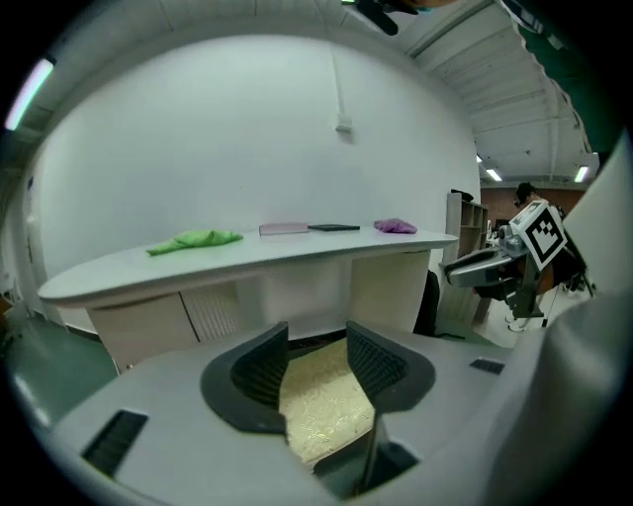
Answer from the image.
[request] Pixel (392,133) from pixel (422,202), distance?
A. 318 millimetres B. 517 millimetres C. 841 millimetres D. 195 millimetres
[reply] B
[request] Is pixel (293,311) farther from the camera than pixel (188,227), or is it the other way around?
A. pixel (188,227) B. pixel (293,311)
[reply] B
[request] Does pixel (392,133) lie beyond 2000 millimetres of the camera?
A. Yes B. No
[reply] B
